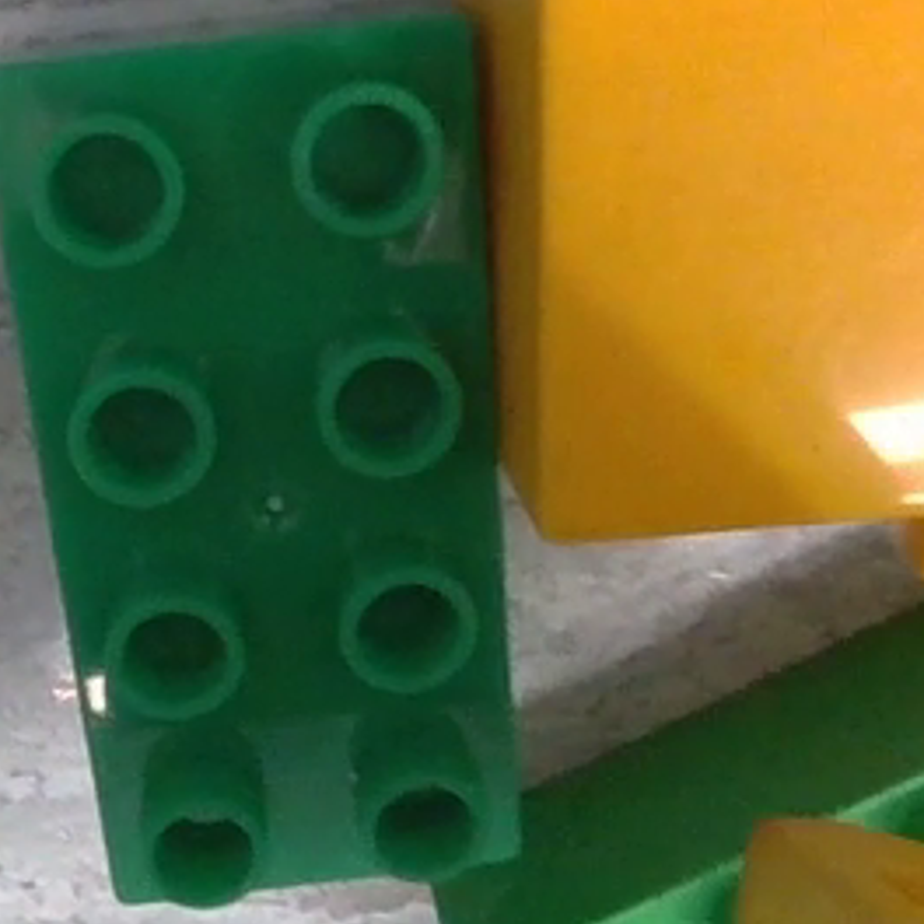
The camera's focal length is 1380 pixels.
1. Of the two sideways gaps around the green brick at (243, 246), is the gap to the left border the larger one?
no
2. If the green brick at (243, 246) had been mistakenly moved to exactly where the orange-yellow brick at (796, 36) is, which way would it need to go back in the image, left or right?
left
